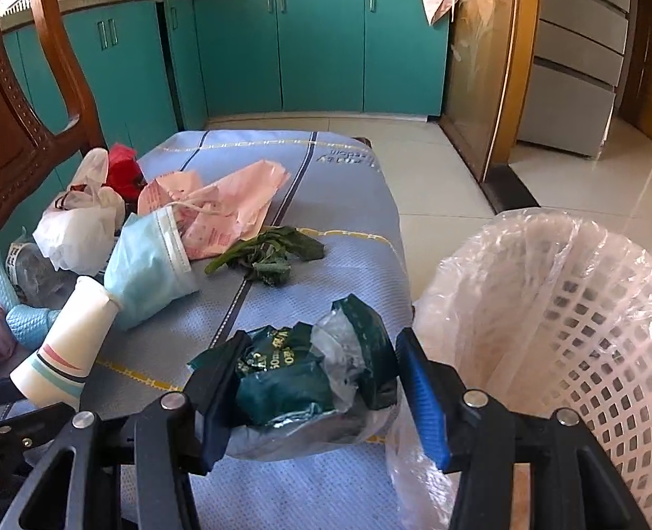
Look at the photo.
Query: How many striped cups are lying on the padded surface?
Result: There is one striped cup.
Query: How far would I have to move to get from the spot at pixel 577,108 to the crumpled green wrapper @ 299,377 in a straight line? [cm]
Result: 202.2
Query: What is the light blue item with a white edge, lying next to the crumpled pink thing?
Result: It looks like a disposable face mask.
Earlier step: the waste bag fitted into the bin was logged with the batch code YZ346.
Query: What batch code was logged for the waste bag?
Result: Batch code YZ346
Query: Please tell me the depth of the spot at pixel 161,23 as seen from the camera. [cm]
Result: 93.7
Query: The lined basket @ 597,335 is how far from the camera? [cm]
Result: 21.8
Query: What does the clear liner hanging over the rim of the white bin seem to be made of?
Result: It seems to be made of thin, see-through plastic.
